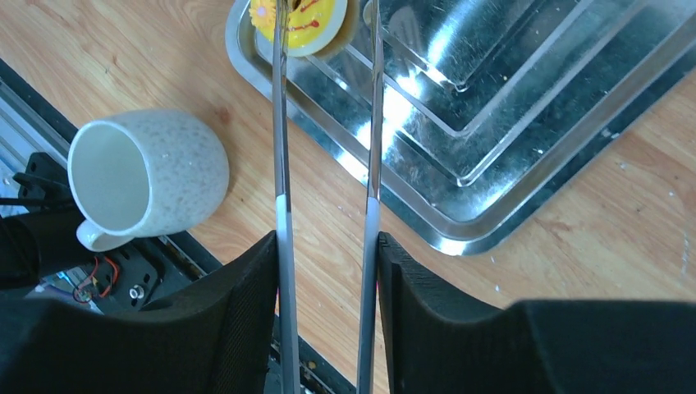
Prompt: Suppose you trimmed away the right half of the picture. Would most of the mug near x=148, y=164 remain?
Response: Yes.

Prompt: If you push the mug toward the centre of the photo, on which side of it are you, left or right?
Response: Left.

